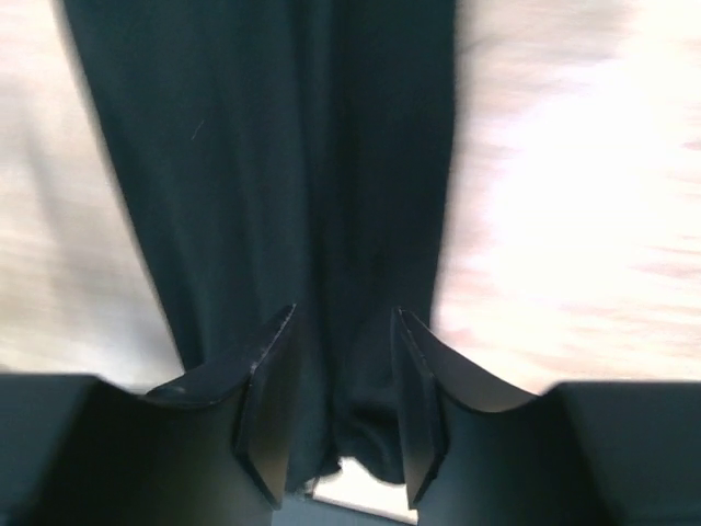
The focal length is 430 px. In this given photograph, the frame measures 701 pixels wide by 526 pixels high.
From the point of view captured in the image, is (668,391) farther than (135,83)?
No

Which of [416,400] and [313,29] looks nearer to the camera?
[416,400]

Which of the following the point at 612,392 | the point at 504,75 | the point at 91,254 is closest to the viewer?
the point at 612,392

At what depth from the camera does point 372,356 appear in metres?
0.200

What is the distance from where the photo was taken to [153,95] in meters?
0.173

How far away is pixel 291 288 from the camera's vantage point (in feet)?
0.635

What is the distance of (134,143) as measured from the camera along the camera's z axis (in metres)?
0.183

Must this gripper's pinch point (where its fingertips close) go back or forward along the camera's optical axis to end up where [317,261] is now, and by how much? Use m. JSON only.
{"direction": "forward", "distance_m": 0.038}

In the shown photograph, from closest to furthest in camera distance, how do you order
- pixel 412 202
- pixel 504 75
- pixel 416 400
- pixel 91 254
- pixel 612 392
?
pixel 612 392 < pixel 416 400 < pixel 504 75 < pixel 412 202 < pixel 91 254

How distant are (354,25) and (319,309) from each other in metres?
0.115

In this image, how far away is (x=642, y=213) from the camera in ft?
0.512

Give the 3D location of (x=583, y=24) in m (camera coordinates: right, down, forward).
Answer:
(0.075, -0.077, 0.137)

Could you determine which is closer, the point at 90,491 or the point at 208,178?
the point at 90,491

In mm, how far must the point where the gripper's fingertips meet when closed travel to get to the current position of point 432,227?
53

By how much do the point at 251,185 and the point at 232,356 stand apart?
0.103 m

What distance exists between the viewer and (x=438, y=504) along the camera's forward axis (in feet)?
0.247

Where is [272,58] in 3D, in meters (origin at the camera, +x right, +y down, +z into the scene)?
(-0.029, -0.075, 0.157)

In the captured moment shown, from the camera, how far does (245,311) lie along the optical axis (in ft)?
0.671

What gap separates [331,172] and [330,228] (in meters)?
0.024

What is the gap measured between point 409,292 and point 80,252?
6.55 inches

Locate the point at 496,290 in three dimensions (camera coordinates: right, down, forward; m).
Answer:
(0.061, 0.012, 0.180)

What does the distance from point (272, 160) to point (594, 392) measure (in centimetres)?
15.7

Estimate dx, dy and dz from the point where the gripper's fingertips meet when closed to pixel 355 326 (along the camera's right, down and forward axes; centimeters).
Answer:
(0.4, 1.1, 4.7)

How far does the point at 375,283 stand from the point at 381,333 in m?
0.025

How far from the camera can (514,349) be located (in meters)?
0.189

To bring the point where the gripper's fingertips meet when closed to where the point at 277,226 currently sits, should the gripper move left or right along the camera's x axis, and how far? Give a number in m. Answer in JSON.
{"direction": "left", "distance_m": 0.029}

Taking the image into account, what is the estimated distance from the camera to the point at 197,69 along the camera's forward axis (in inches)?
6.51
